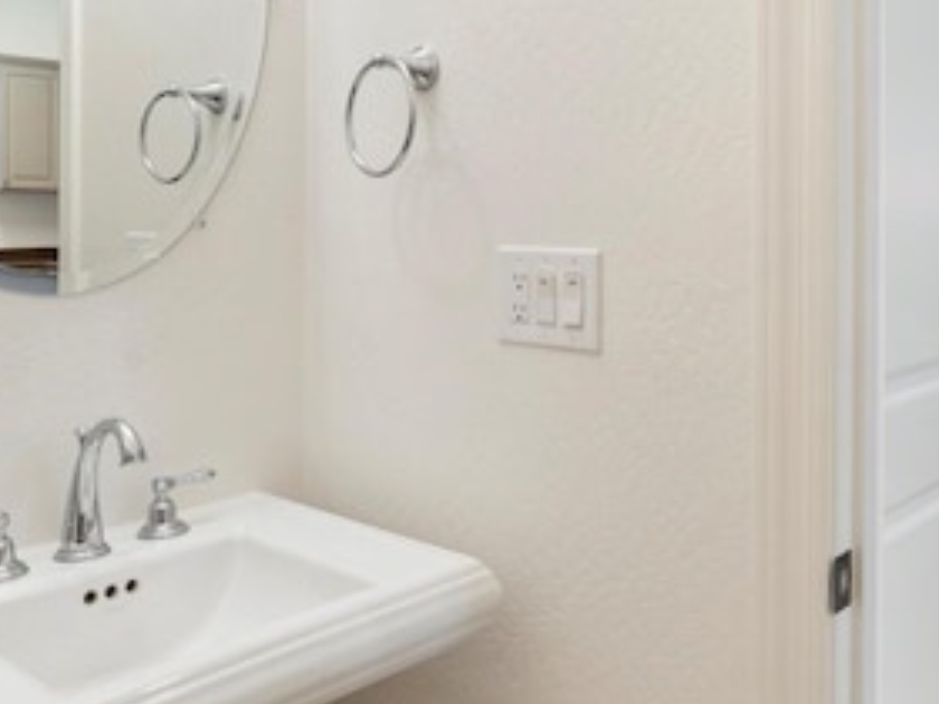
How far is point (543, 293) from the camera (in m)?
1.242
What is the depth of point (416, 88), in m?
1.388
